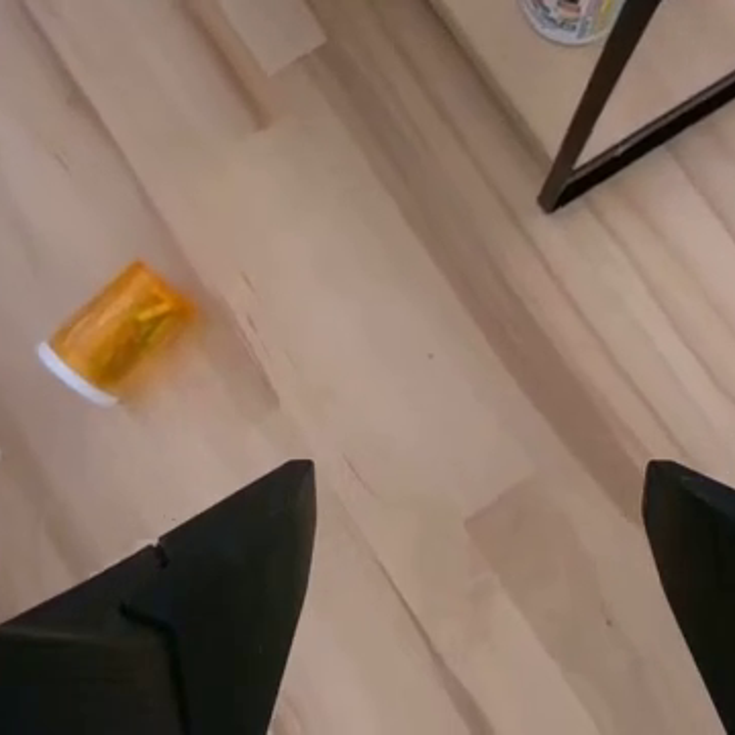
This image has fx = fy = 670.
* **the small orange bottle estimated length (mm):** 67
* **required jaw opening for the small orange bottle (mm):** 37
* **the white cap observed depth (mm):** 313
